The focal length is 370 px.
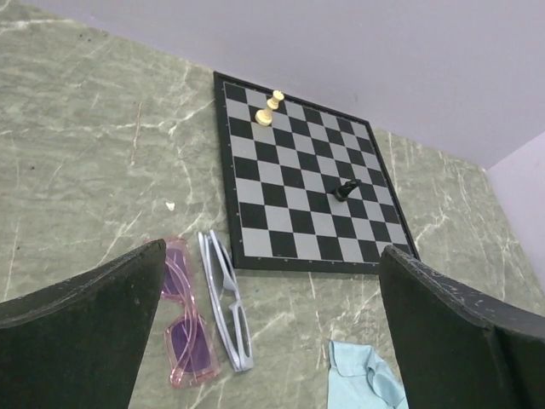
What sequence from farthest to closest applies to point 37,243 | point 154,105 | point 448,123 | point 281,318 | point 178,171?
point 448,123 → point 154,105 → point 178,171 → point 281,318 → point 37,243

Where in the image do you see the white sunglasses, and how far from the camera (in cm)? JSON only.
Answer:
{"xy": [232, 290], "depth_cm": 41.0}

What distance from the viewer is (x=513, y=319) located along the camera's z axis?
73 mm

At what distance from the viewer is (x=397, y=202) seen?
61.5 centimetres

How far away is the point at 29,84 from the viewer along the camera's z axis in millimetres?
423

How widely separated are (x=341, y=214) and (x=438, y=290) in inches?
17.40

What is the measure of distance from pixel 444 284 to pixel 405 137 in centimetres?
76.2

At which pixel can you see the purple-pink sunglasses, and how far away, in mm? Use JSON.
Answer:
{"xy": [185, 327], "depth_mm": 359}

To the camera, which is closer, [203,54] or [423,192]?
[203,54]

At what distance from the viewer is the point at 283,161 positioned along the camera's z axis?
530mm

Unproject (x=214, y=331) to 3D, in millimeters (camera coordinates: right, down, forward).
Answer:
(-59, 129, 377)

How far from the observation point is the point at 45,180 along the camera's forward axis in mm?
375

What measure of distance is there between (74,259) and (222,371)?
17.7 cm

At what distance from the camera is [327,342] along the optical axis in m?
0.431

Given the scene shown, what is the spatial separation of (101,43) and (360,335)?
0.519 meters

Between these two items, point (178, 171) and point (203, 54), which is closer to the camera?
point (178, 171)

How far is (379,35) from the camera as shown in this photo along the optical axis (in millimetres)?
580

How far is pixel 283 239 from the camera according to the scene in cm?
45.5

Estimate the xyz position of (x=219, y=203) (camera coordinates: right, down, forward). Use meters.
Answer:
(-0.066, -0.001, 0.463)
